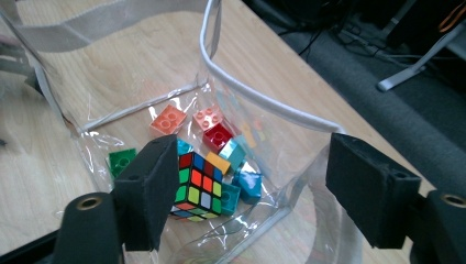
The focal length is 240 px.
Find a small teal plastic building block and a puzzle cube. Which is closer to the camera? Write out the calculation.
Small teal plastic building block: at (230, 190), depth ≈ 29.5 cm
Puzzle cube: at (198, 200), depth ≈ 23.7 cm
Depths: 23.7 < 29.5
Answer: puzzle cube
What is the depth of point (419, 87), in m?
1.577
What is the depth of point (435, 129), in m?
1.398
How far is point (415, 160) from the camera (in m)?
1.252
